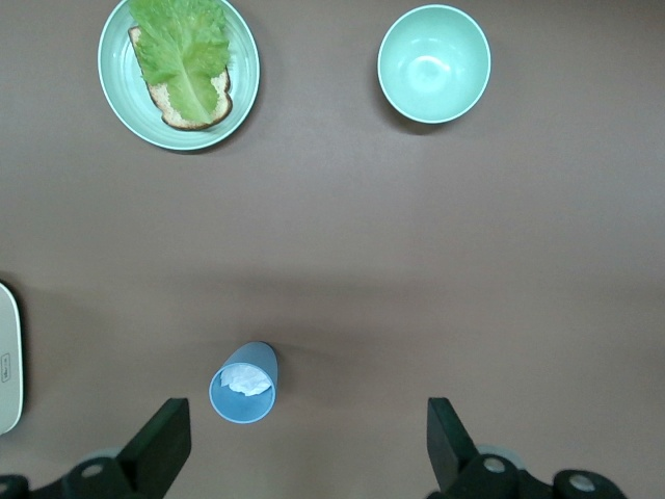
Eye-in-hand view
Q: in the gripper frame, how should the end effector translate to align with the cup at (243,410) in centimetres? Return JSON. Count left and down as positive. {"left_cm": 10.7, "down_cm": 16.6}
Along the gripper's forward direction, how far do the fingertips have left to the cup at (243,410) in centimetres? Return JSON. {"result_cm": 33.3}
